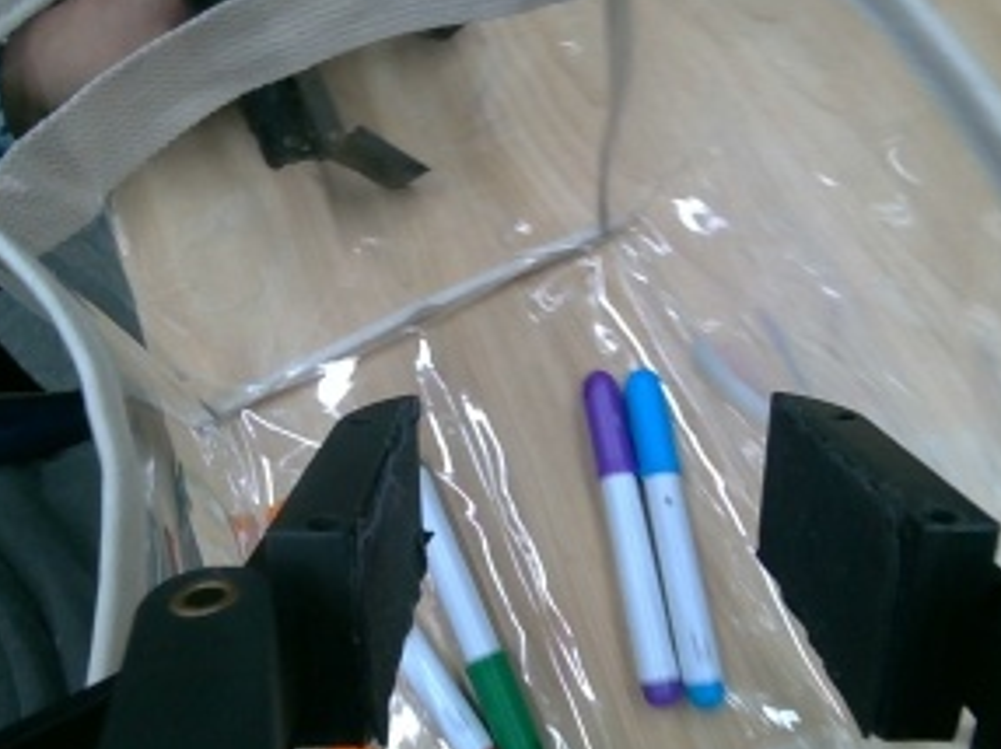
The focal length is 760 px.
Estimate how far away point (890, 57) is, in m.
0.381
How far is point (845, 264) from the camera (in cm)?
34.6
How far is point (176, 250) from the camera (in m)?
0.372
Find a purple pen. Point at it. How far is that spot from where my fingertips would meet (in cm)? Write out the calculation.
Where the fingertips would meet: pixel (587, 443), depth ≈ 11.2 cm
Purple pen: pixel (624, 533), depth ≈ 30.0 cm
Ahead = object depth - fingertip depth = 30.0 - 11.2 = 18.8 cm
Right of the fingertips ≈ 3.0 cm
Down from the fingertips ≈ 4.7 cm
Total distance = √(ahead² + right² + down²) = √(18.8² + 3.0² + 4.7²) = 19.6 cm
